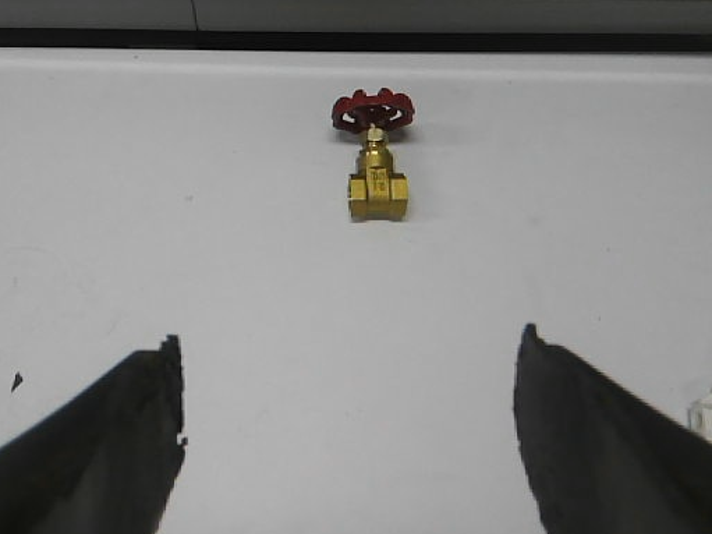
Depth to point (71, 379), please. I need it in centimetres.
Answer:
36.7 centimetres from the camera.
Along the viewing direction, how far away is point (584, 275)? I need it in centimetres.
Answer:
Approximately 41.6 centimetres.
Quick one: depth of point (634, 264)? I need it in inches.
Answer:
16.6 inches.
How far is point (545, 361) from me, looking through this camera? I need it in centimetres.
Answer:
11.0 centimetres.
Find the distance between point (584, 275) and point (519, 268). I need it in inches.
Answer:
approx 1.5 inches
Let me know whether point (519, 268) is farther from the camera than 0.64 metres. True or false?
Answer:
False
